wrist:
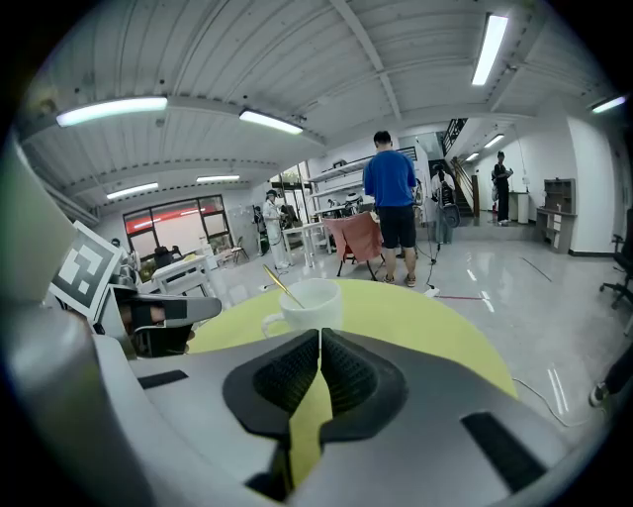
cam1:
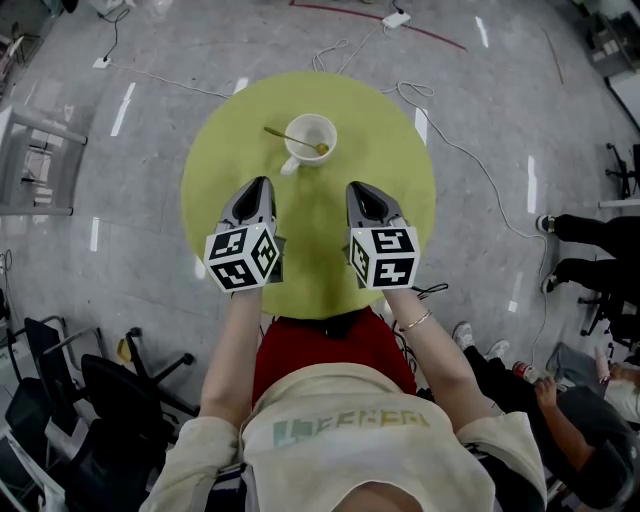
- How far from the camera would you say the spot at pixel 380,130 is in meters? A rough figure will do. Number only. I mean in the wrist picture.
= 2.9
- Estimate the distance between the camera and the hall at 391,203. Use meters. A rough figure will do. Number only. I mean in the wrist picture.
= 1.4
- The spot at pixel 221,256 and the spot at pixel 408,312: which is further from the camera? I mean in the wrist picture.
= spot at pixel 221,256
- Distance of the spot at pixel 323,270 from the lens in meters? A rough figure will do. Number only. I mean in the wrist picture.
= 2.7
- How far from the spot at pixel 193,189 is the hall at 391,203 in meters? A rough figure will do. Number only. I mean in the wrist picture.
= 6.3
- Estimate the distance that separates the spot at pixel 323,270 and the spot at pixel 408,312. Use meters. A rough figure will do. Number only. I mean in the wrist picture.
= 2.4
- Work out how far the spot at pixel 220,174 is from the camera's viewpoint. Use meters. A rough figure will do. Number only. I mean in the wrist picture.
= 4.1
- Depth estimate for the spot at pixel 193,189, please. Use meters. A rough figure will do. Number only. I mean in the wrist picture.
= 4.2
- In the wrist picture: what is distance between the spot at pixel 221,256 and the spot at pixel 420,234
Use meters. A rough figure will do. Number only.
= 6.5
